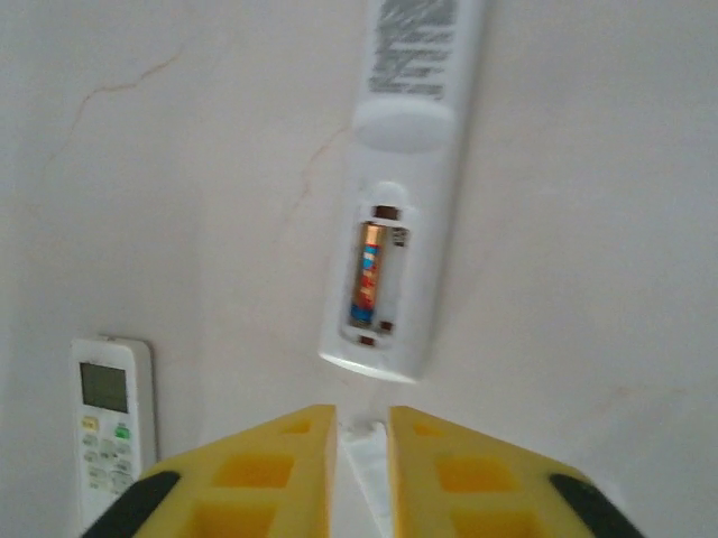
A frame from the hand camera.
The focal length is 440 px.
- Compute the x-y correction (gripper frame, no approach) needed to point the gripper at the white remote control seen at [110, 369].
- 14.6 cm to the left; 9.5 cm down
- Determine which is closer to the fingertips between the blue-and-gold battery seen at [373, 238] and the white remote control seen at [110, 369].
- The blue-and-gold battery
